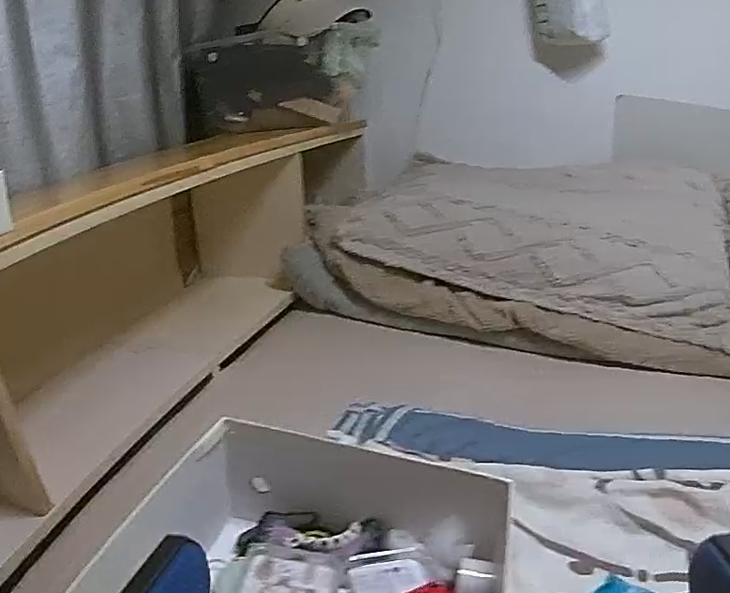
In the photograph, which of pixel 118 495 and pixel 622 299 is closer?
pixel 118 495

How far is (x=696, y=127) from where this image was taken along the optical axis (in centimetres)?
106.0

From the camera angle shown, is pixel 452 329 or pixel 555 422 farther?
pixel 452 329

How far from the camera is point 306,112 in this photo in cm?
112.0

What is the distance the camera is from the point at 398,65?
1244 millimetres

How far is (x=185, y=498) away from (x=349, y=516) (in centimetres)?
15.0

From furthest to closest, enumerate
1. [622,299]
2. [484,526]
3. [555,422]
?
[622,299]
[555,422]
[484,526]

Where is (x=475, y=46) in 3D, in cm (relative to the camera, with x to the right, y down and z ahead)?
(22.3, -55.5, 117.2)

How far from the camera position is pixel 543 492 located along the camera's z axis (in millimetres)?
537

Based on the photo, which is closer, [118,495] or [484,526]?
[484,526]

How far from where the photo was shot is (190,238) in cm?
115.1

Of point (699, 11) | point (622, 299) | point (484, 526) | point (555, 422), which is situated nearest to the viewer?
point (484, 526)

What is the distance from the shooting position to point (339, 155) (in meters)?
1.348

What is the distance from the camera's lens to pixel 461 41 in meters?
1.180

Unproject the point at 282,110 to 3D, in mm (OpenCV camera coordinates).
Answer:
(-174, -382, 1135)

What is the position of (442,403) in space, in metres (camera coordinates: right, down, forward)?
(0.103, 0.142, 0.755)

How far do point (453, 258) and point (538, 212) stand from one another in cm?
18.7

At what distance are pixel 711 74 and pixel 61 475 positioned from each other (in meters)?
1.341

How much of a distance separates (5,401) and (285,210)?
0.675 metres

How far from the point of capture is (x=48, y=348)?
79.9 cm

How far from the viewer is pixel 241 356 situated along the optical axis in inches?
35.32

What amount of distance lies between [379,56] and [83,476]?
3.482ft

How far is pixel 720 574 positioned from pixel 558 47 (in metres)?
1.239
